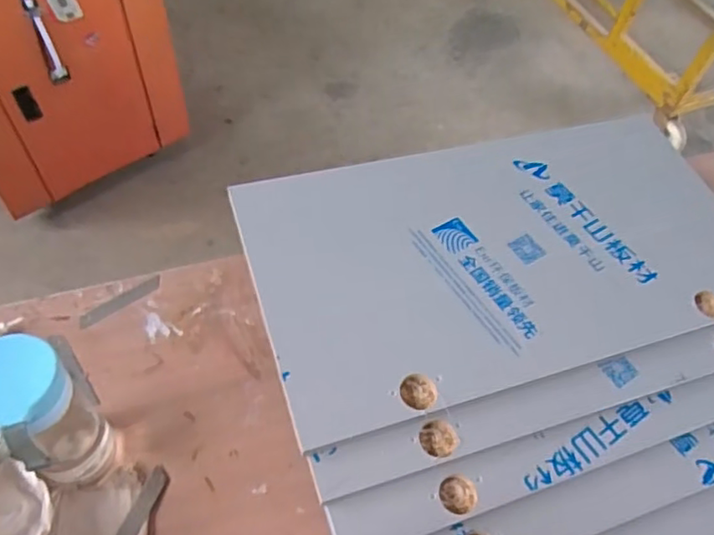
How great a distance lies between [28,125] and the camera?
4.817ft

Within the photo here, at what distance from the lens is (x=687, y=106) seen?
181.0cm

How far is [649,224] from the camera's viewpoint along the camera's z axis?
2.284ft

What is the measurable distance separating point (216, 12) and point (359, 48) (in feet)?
1.914

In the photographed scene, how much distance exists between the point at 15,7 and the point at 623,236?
4.215ft

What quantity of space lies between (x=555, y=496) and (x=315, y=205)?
1.272 feet

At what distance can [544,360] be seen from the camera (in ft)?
1.959

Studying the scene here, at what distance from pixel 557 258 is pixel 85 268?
147.7cm

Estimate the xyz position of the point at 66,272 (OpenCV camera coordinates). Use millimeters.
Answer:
(-837, 13, 1720)

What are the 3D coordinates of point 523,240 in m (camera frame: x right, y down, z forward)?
(0.194, -0.032, 0.675)

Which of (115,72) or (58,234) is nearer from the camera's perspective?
(115,72)

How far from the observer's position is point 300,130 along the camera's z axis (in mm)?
1929

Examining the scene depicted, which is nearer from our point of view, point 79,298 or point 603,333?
point 603,333

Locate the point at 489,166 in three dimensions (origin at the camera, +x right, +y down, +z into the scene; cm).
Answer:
(16.8, -12.8, 73.6)

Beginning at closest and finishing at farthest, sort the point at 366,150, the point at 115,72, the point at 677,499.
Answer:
the point at 677,499
the point at 115,72
the point at 366,150

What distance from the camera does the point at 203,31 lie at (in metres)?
2.171

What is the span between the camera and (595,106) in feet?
7.046

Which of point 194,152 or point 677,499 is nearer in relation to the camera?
point 677,499

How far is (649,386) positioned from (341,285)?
13.60 inches

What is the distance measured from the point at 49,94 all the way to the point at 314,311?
47.18 inches

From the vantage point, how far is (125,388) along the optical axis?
656 mm

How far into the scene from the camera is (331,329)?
0.589m

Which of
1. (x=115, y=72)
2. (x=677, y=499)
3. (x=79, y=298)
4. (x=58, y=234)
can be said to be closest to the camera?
(x=677, y=499)
